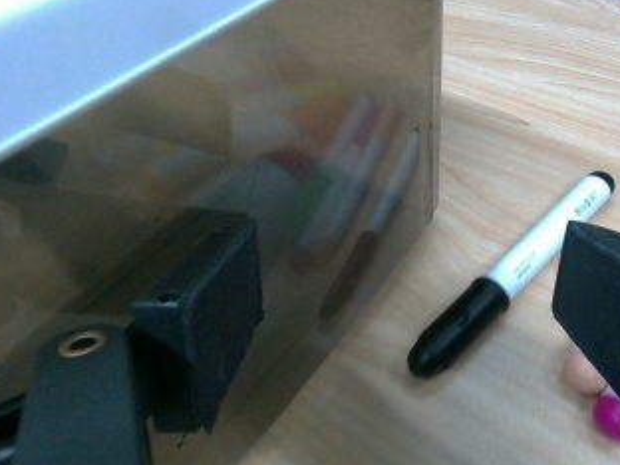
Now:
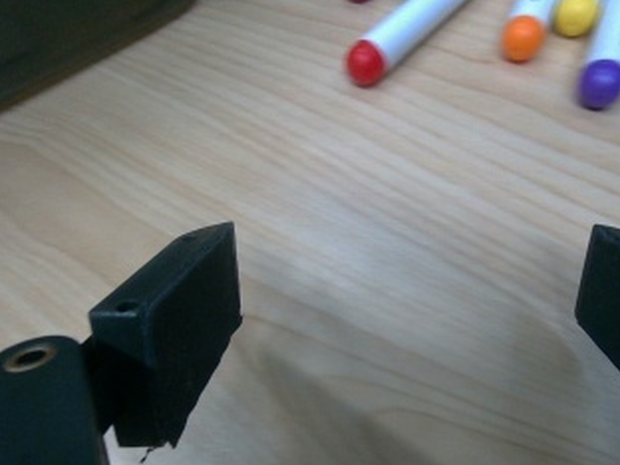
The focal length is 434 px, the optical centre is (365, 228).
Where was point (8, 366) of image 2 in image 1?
on the gripper
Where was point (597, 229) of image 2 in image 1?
on the gripper
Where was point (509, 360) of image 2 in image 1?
out of view
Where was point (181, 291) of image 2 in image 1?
on the gripper
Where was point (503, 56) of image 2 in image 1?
out of view
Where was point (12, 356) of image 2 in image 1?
on the gripper
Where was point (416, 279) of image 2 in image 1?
out of view
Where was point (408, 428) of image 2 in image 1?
out of view
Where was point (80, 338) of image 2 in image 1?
on the gripper
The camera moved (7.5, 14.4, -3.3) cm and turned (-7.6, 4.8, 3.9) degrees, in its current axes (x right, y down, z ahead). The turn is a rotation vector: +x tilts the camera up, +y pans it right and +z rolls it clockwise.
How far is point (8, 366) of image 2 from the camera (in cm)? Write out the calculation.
Same point in image 1: it moves with the camera, so can't triangulate
Depth by eye ≈ 5.5 cm
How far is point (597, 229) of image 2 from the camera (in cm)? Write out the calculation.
Same point in image 1: it moves with the camera, so can't triangulate
Depth by eye ≈ 8.3 cm
